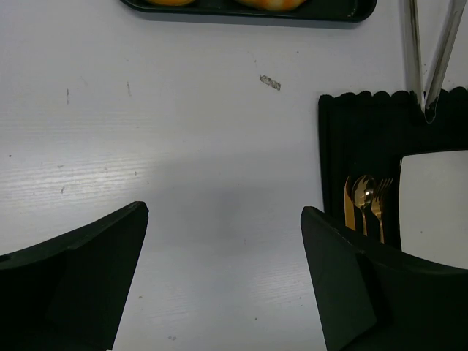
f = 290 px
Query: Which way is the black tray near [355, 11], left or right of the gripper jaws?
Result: right
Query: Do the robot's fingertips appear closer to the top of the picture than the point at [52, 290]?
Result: yes
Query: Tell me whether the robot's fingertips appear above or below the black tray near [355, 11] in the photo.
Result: below
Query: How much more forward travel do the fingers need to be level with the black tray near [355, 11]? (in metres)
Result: 0.357 metres
